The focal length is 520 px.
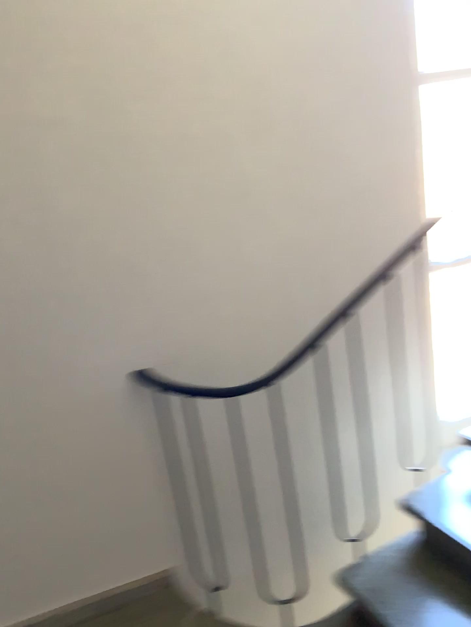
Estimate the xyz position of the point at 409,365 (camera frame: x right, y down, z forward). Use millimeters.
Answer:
(778, 259, 2324)

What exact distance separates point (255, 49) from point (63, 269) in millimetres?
997

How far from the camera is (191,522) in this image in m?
2.10

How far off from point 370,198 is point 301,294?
468 mm

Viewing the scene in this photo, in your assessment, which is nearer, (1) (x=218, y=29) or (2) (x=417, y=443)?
(1) (x=218, y=29)

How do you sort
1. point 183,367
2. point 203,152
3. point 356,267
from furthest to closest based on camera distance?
point 356,267
point 183,367
point 203,152

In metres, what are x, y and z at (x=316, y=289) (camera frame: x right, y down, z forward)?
(0.33, -0.07, 2.08)

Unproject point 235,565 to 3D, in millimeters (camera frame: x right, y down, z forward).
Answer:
(5, 1106, 2232)

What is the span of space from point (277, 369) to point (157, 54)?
120 cm

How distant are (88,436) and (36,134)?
104 centimetres

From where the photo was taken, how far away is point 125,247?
1798mm

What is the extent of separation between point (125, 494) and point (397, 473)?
1.23m

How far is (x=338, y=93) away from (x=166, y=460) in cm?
153

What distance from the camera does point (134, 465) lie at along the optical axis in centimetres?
198

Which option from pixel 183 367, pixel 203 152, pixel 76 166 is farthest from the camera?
pixel 183 367

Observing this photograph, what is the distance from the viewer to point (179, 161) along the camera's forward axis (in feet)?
5.89

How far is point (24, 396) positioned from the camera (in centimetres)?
179

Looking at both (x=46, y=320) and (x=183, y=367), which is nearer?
(x=46, y=320)

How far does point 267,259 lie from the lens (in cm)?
198

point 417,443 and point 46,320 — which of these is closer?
point 46,320

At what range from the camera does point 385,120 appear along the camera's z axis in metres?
2.03

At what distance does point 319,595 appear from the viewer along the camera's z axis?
2424 millimetres

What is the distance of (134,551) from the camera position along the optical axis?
2.05 m
